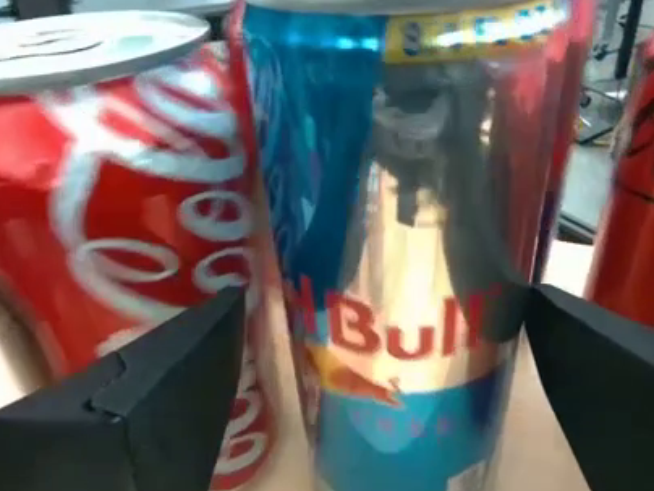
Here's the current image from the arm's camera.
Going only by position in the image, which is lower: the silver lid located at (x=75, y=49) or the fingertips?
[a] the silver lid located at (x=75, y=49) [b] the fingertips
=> b
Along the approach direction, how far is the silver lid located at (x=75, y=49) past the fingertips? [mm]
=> 8 mm
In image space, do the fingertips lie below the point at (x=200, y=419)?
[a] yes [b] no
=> b
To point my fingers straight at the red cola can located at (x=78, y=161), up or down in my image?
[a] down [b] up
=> b
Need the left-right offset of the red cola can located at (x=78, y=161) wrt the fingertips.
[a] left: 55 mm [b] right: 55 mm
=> a
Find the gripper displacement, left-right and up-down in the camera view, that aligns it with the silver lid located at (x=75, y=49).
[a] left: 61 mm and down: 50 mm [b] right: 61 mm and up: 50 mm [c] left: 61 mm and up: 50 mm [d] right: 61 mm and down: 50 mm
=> c
